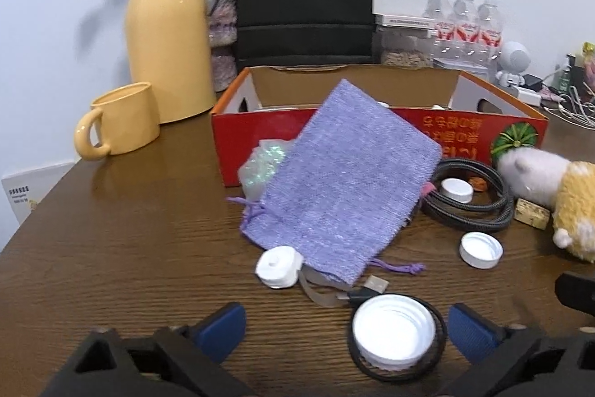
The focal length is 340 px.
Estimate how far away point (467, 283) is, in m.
0.21
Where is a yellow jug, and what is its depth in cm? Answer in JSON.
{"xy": [170, 37], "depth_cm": 37.7}
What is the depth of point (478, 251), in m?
0.22
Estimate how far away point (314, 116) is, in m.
0.23
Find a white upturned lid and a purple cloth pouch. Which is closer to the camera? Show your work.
White upturned lid: at (395, 335), depth ≈ 16.2 cm
Purple cloth pouch: at (343, 182), depth ≈ 23.7 cm
Comparison: 16.2 < 23.7
Closer: white upturned lid
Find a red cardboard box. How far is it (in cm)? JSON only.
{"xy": [483, 123], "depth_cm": 28.5}
